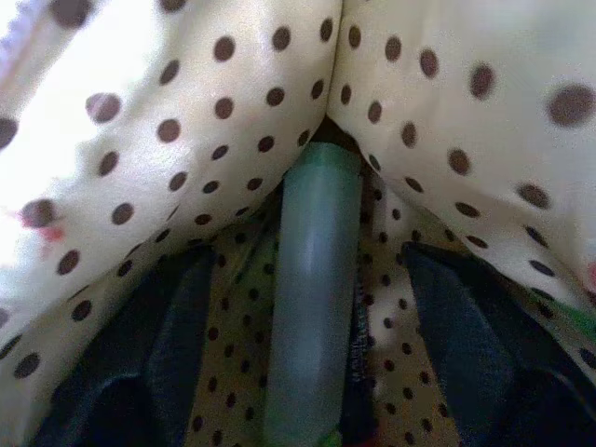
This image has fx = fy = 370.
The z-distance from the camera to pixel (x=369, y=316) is 5 in.
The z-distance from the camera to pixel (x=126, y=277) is 3 in.
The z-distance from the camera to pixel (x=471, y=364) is 3 in.
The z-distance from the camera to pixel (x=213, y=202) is 3 in.
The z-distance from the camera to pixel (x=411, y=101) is 3 in.
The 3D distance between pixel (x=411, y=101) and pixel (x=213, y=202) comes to 2 in.
